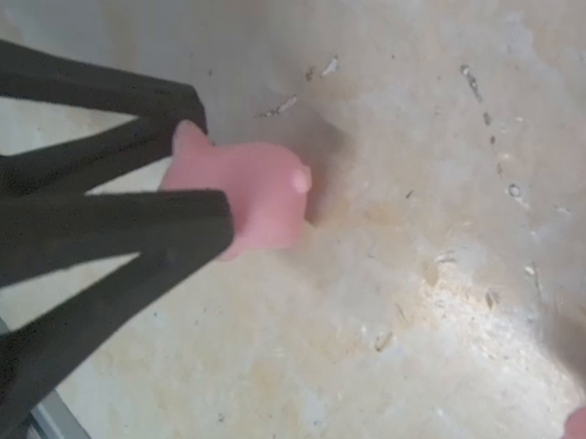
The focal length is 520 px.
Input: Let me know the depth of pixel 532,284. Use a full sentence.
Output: Pixel 532,284 is at a depth of 119 millimetres.
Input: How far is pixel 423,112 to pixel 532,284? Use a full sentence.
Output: The actual distance between pixel 423,112 and pixel 532,284 is close to 52 millimetres.
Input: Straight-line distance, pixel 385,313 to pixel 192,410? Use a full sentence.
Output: The distance separating pixel 385,313 and pixel 192,410 is roughly 114 millimetres.
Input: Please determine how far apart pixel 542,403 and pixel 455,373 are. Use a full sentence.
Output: The 3D distance between pixel 542,403 and pixel 455,373 comes to 26 millimetres.
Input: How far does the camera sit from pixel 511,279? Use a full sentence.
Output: Measured from the camera, pixel 511,279 is 123 millimetres away.
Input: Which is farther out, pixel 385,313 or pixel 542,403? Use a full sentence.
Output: Checking pixel 385,313 against pixel 542,403, the farther from the camera turns out to be pixel 385,313.
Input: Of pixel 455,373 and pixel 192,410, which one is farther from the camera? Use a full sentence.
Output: Checking pixel 192,410 against pixel 455,373, the farther from the camera turns out to be pixel 192,410.
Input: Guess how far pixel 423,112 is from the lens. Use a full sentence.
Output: Pixel 423,112 has a depth from the camera of 137 millimetres.
